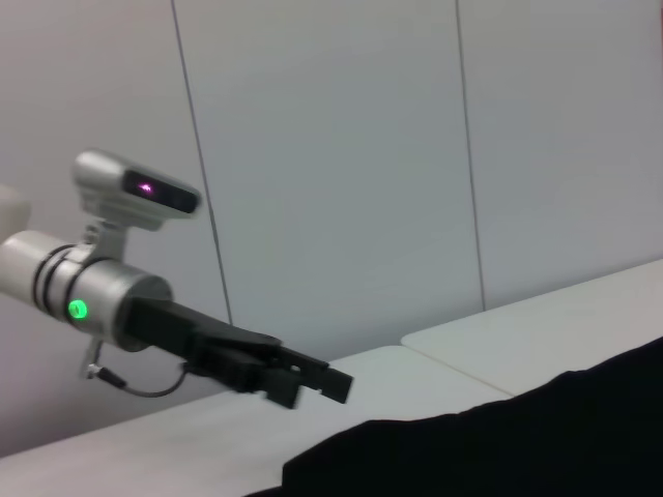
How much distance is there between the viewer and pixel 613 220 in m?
1.052

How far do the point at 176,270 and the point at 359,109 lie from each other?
33.0 cm

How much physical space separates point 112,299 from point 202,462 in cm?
21.8

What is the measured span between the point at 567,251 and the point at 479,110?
0.284 metres

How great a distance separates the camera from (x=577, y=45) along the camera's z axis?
972 mm

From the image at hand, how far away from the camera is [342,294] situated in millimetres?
898

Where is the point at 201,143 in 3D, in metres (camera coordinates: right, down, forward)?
(-0.173, -0.136, 0.800)

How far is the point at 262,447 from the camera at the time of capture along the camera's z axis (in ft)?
2.048

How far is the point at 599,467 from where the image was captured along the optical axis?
503 millimetres

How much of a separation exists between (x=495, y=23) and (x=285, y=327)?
533 millimetres

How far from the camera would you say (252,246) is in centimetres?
84.2

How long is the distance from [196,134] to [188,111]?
0.029 metres

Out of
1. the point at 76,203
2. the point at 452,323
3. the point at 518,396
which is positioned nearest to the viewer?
the point at 518,396

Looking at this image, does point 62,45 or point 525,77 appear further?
point 525,77

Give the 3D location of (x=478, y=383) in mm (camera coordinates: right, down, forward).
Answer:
(156, 148, 701)

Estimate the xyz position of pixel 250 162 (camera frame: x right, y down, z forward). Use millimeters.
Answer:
(-115, -116, 824)

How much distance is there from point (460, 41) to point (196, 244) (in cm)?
47.0

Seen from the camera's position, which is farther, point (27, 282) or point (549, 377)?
point (549, 377)

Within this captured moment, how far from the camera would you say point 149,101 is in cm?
77.2

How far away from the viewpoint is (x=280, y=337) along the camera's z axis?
2.865 feet

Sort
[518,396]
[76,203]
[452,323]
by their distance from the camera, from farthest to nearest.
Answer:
1. [452,323]
2. [76,203]
3. [518,396]

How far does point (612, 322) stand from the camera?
32.84 inches

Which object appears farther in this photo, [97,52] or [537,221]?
[537,221]
